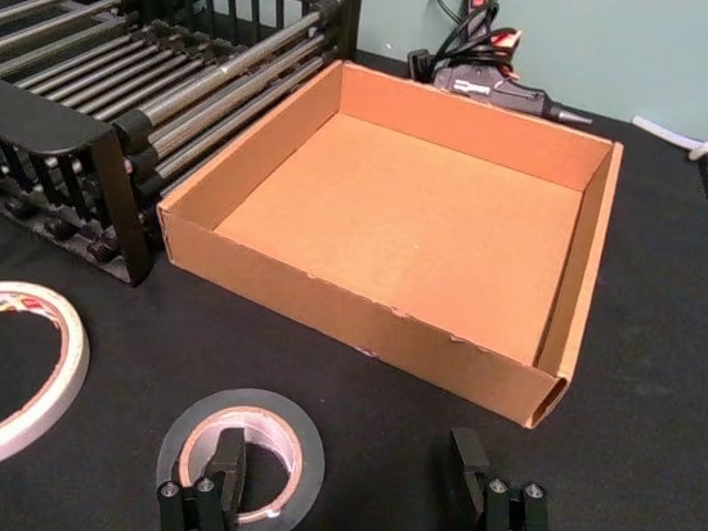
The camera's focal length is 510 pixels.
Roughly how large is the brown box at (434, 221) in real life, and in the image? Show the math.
Physical span ≈ 20.2 cm
Edge pixels: (243, 133), (591, 294)
Span in pixels = sqrt((591 - 243)^2 + (294 - 133)^2) = 383 px
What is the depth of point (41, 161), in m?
0.252
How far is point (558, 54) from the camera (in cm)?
40.3
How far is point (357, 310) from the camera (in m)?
0.226
